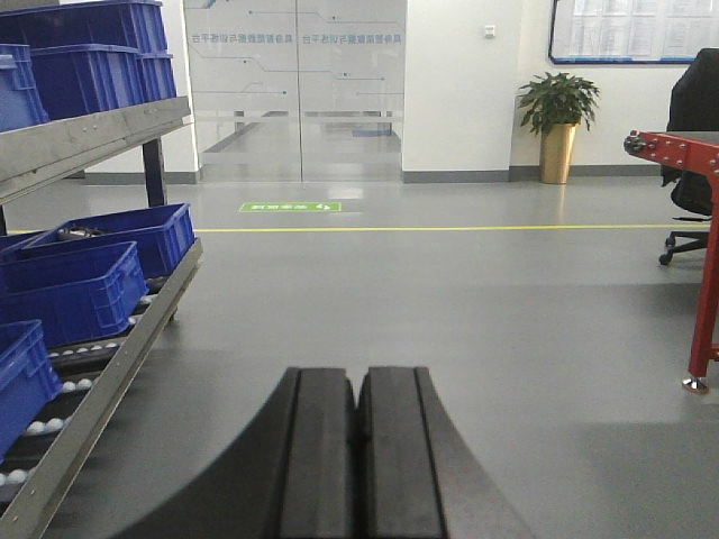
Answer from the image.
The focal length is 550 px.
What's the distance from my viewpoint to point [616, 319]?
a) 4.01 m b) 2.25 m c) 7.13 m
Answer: b
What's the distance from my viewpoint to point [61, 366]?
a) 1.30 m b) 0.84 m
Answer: a
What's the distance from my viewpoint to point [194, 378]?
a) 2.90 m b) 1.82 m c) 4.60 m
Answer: b
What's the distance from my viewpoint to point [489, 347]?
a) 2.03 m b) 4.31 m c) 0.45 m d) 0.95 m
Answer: a
